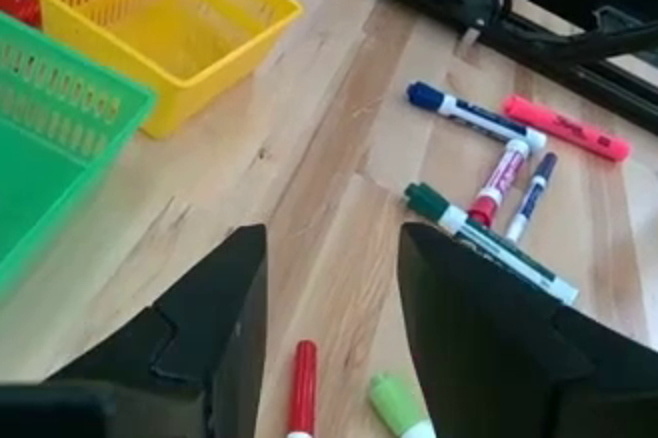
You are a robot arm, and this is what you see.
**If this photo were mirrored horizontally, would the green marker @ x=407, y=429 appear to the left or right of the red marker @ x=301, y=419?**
left

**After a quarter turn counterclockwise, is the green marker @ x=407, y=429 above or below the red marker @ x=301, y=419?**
above

